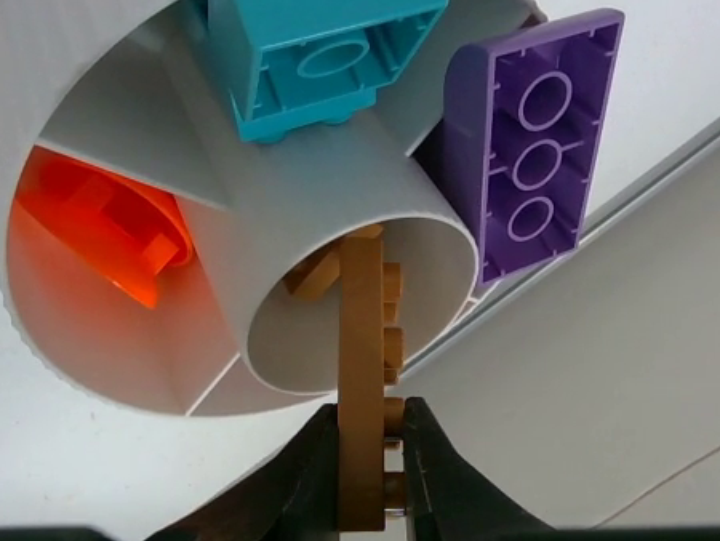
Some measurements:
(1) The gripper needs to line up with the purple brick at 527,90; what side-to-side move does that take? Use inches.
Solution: right 1.3
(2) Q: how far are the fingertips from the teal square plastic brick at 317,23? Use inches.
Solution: 3.4
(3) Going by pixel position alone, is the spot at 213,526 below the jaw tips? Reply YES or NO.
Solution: YES.
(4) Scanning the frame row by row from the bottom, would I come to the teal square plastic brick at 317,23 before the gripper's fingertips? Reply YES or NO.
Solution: NO.
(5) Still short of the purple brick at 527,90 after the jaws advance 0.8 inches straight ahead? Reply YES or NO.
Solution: YES.
